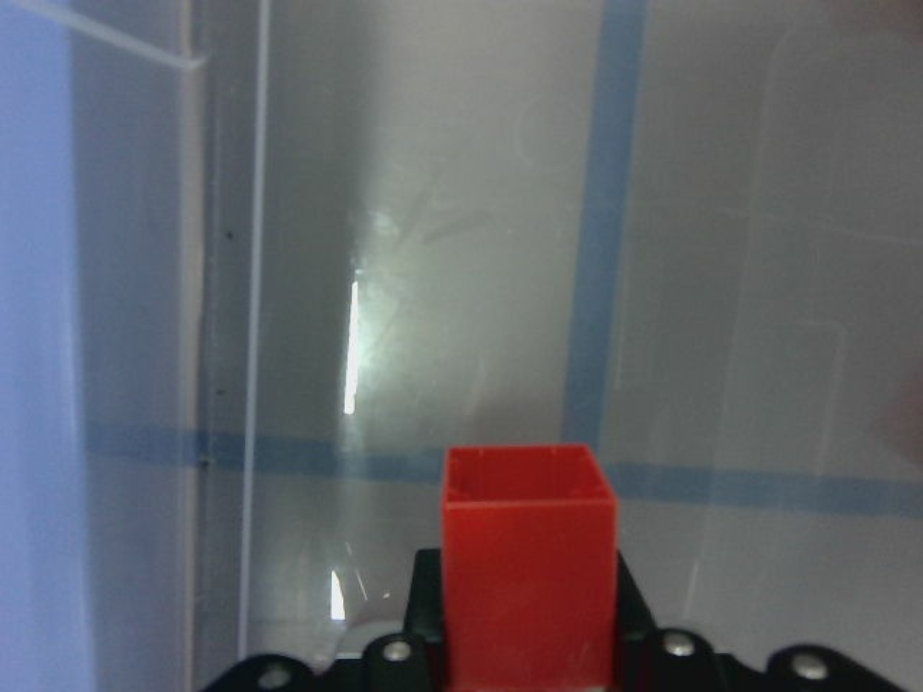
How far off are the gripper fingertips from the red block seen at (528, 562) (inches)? About 1.5 inches straight-line.
